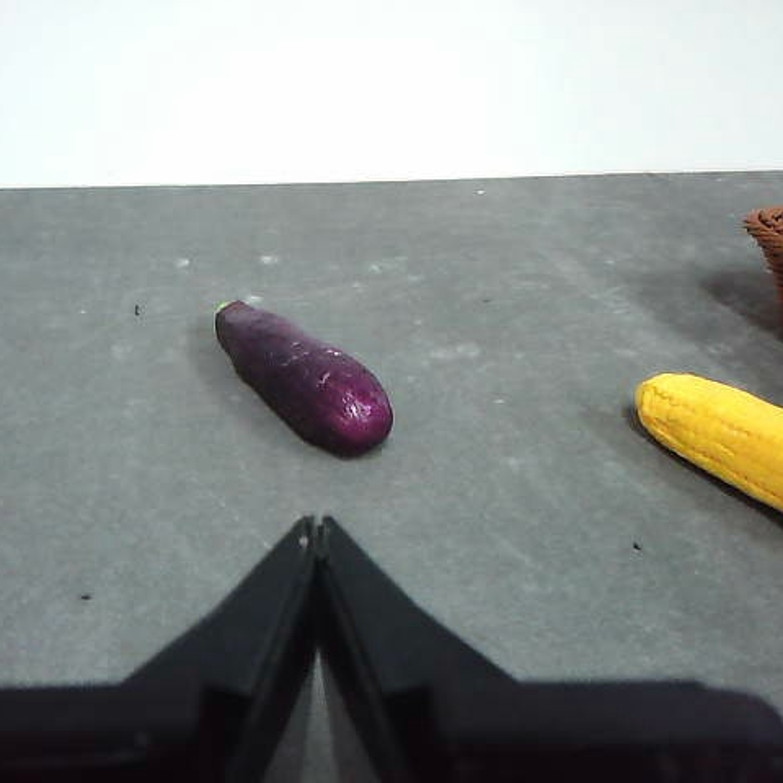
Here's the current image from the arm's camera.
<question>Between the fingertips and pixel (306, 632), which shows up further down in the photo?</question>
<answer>pixel (306, 632)</answer>
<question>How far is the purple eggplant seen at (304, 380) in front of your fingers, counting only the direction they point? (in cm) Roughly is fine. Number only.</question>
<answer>21</answer>
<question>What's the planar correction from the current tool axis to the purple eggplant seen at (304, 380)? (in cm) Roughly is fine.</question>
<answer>1 left and 4 down</answer>
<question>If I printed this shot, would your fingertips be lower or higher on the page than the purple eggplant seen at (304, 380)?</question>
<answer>lower</answer>
